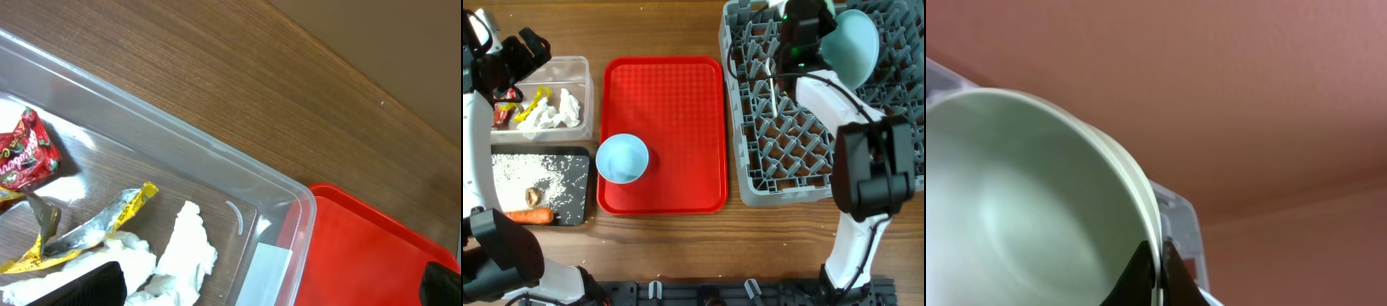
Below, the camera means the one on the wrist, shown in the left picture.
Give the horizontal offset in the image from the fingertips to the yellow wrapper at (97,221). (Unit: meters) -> 0.140 meters to the left to line up with the yellow wrapper at (97,221).
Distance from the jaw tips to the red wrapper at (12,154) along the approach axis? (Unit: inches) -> Approximately 5.6 inches.
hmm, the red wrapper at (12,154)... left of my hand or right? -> Going by the photo, left.
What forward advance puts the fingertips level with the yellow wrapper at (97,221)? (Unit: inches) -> Close to 4.9 inches.
